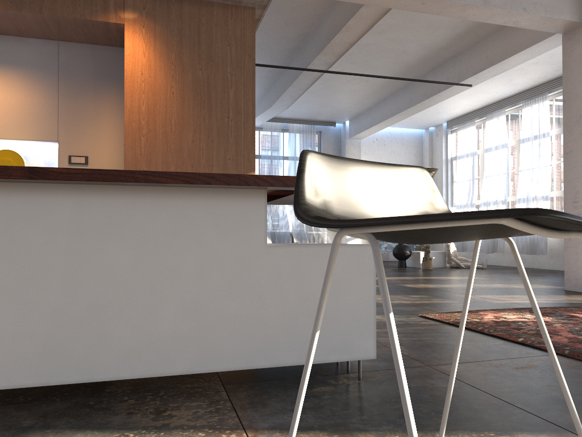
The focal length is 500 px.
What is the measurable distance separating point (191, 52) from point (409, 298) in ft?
11.3

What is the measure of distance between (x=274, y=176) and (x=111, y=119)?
3.02 meters

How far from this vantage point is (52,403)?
2115 mm

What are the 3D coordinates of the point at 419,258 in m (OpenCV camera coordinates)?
(2.45, 0.65, 11.49)

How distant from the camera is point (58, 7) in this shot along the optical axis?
13.0ft

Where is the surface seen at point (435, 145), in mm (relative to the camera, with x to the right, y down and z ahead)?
(3651, -2475, 14924)

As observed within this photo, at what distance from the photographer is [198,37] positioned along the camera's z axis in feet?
14.0

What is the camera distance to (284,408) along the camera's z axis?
2044mm

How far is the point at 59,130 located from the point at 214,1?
69.4 inches

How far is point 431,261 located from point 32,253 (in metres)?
9.64

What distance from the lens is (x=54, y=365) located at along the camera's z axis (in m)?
2.00

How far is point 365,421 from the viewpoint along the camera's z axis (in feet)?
6.22

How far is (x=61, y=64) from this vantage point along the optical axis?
4.45 metres

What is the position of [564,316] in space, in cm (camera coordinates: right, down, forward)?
(215, 74, 430)

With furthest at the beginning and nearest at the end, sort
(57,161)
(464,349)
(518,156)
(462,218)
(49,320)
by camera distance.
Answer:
1. (518,156)
2. (57,161)
3. (464,349)
4. (49,320)
5. (462,218)

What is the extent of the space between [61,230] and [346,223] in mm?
1745

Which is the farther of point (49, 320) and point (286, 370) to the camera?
point (286, 370)

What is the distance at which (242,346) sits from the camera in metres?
2.23

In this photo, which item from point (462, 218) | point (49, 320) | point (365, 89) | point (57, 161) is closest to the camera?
point (462, 218)

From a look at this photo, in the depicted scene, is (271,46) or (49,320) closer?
(49,320)

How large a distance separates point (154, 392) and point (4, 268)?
2.68 feet

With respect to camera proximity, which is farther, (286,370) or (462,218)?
(286,370)

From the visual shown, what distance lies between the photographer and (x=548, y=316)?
4262 millimetres
